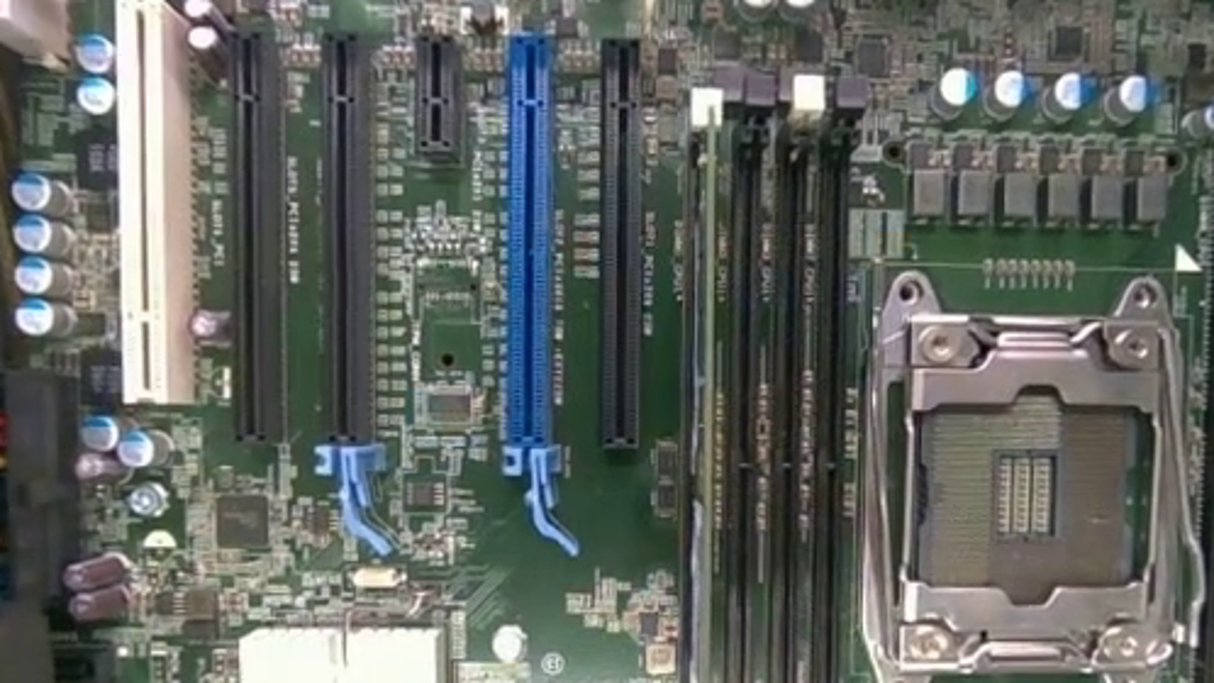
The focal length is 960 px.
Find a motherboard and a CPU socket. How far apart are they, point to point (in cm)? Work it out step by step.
Motherboard: pixel (805, 320), depth ≈ 22.5 cm
CPU socket: pixel (1027, 532), depth ≈ 22.9 cm
Difference in the image plane ≈ 7.3 cm
Depth difference = 22.9 − 22.5 = 0.4 cm
Total distance = √(difference in the image plane² + depth difference²) = √(7.3² + 0.4²) = 7.3 cm
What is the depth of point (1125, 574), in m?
0.230
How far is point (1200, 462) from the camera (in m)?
0.232
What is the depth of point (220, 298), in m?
0.220
